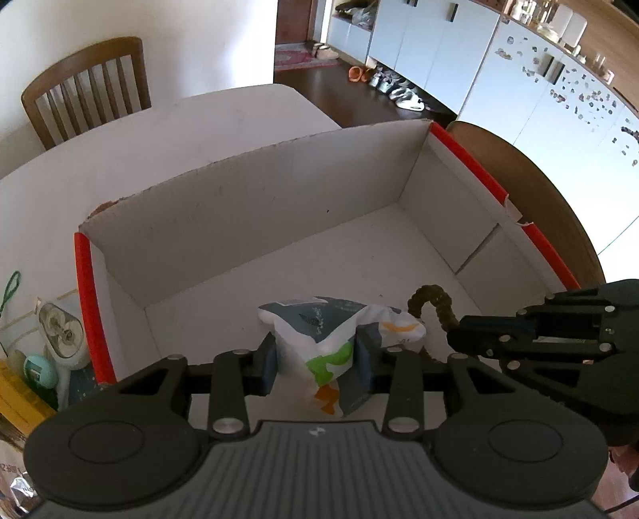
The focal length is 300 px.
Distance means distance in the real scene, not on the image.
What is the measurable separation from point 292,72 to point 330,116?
755mm

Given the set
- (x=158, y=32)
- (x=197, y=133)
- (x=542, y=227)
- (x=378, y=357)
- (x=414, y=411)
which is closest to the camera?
(x=414, y=411)

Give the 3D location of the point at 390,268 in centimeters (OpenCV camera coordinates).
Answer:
(6.8, 0.2, 27.1)

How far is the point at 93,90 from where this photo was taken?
2.177 feet

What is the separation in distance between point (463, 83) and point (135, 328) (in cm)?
203.9

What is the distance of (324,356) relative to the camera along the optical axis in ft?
0.412

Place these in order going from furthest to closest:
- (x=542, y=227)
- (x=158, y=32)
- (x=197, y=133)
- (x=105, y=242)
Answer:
(x=158, y=32)
(x=542, y=227)
(x=197, y=133)
(x=105, y=242)

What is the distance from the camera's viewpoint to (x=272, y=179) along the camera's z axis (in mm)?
198

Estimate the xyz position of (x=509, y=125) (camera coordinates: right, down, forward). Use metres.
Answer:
(1.121, -0.819, 1.329)

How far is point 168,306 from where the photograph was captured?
22.5cm

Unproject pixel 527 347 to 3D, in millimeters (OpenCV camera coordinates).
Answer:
(108, 42, 121)

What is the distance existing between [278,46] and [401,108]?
4.548 ft

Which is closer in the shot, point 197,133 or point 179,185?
point 179,185

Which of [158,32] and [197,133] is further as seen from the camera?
[158,32]

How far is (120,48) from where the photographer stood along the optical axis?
59.2 centimetres

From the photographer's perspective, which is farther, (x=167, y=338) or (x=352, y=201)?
(x=352, y=201)

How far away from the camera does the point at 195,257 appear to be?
0.214 meters

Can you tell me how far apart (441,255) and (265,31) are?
44.97 inches

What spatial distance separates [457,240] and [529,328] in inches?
4.99

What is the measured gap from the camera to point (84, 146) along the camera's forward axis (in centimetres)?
32.0

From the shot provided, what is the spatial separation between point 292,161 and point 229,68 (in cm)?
110.8

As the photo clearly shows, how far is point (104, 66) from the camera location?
0.623m

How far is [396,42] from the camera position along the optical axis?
5.590 feet
